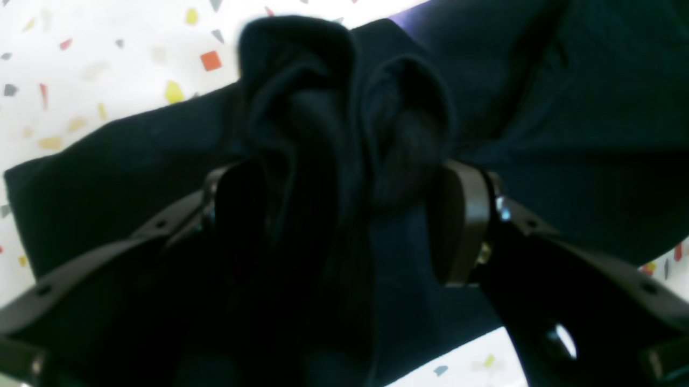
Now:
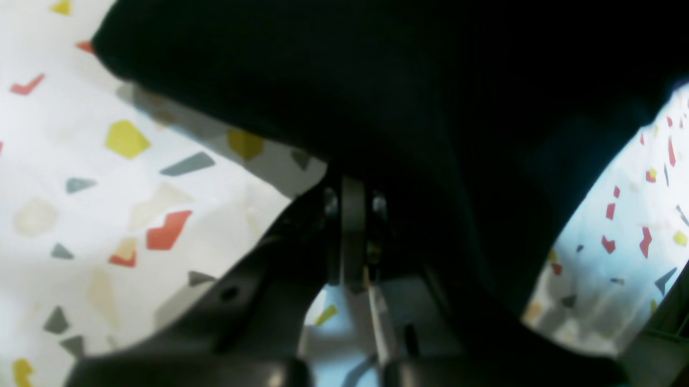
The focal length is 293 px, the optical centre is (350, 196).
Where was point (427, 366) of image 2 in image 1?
on the gripper
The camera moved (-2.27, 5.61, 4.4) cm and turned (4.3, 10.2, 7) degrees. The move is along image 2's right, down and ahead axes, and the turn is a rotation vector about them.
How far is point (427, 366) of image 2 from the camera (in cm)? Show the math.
Match in image 1: it moves with the camera, so can't triangulate
Depth: about 3.9 cm
